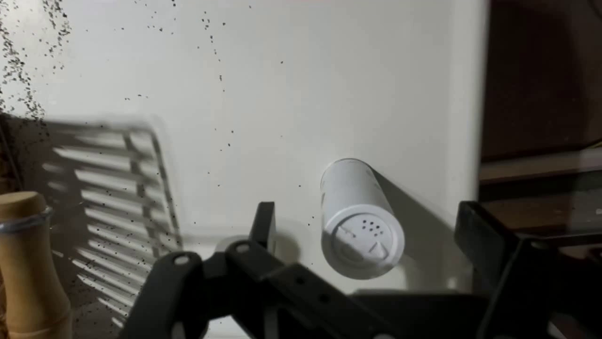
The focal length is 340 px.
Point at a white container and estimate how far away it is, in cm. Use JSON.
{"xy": [362, 233], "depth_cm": 17.2}
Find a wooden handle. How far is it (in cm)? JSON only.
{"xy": [38, 307], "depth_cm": 14.3}
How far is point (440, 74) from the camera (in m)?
0.232
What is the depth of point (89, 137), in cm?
25.7
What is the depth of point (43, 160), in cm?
26.4
